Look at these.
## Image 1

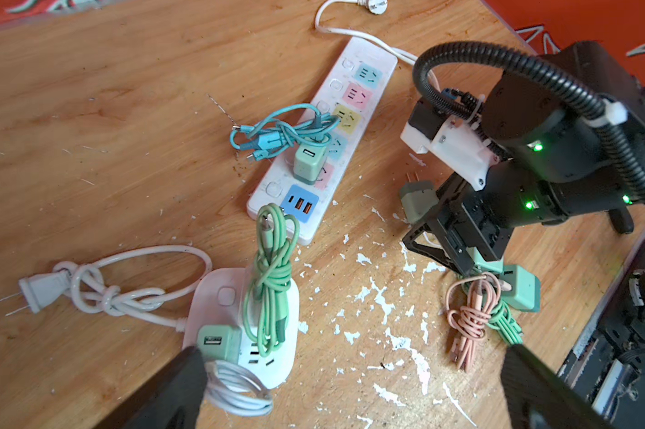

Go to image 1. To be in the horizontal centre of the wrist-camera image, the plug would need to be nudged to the right.
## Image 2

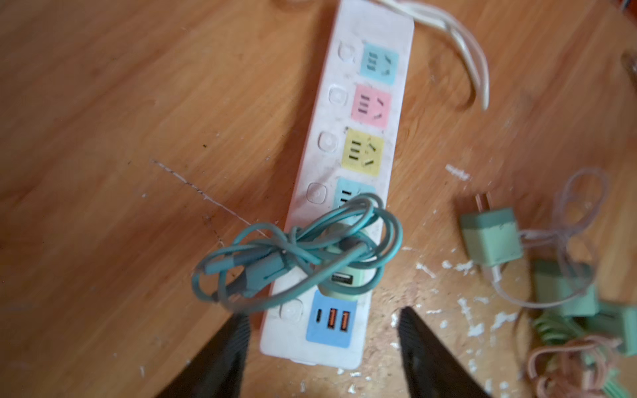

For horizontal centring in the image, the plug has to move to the left.
